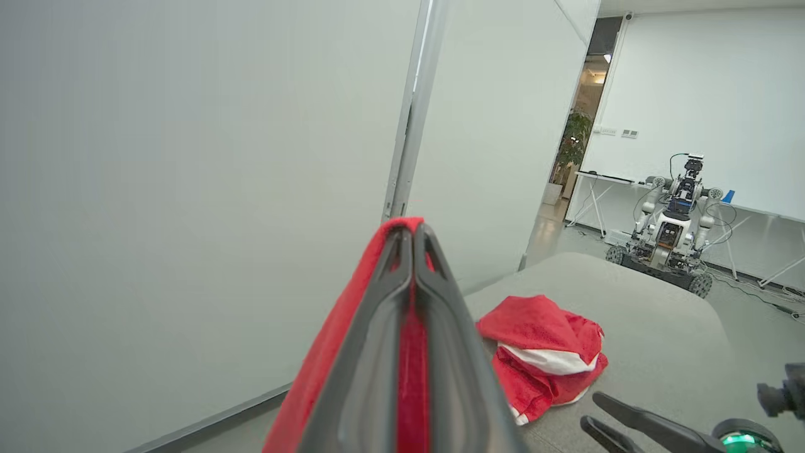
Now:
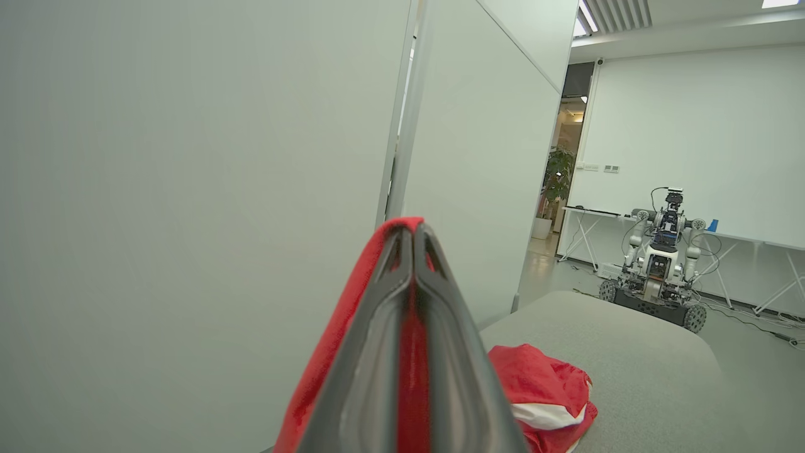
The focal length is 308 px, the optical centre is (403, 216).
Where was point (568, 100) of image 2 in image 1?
[590, 59]
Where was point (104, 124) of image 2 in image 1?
[114, 55]
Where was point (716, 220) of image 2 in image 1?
[732, 191]
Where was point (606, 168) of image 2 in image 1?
[624, 133]
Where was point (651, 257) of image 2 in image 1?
[663, 224]
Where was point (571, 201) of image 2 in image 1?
[585, 166]
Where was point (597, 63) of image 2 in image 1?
[625, 18]
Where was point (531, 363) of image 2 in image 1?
[545, 312]
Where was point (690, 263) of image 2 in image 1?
[702, 232]
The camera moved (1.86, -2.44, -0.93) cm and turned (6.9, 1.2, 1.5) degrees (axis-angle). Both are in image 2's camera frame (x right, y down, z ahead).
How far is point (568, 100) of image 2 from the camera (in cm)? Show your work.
In image 1: (590, 59)
Lens distortion: small
With the camera's turn undone = (590, 59) rotated by (-6.9, -1.2, -1.5) degrees = (569, 100)
Shift in x = 569 - 568 = 1 px, too small to triangulate
Depth ≈ 385.7 cm
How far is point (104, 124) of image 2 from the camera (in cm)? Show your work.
In image 1: (114, 55)
Lens distortion: too large to triangulate
Depth ≈ 35.8 cm
